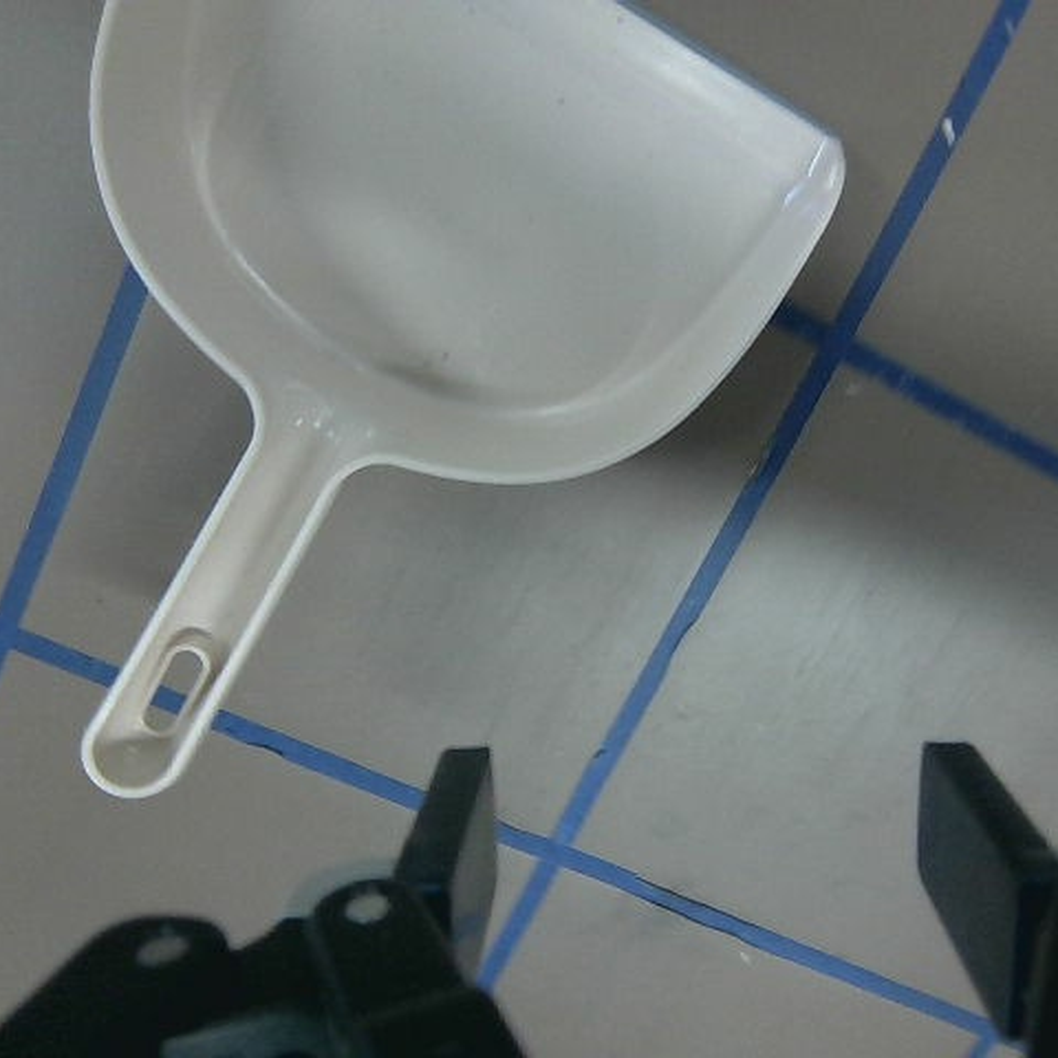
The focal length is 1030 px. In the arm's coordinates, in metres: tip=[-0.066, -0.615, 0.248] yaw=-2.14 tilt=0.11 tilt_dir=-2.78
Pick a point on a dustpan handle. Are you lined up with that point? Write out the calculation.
Dustpan handle: pixel (252, 541)
Going straight down, the gripper lands at: (622, 455)
Gap right in the picture ~ -0.119 m
Gap up in the picture ~ -0.006 m
Picture right, in the arm's axes = (cos(yaw), sin(yaw)) = (cos(-2.14), sin(-2.14)) = (-0.539, -0.842)
Picture up, in the arm's axes = (-sin(yaw), cos(yaw)) = (0.842, -0.539)
Move = gap right * picture right + gap up * picture up = -0.119 * (-0.539, -0.842) + (-0.006) * (0.842, -0.539) = (0.059, 0.103) m
Goal = tip + move = (-0.066, -0.615) + (0.059, 0.103) = (-0.007, -0.512) m
Length of the move = sqrt(0.059**2 + 0.103**2) = 0.119 m
Lined up (within 0.02 m)? 0.119 >= 0.02, so no
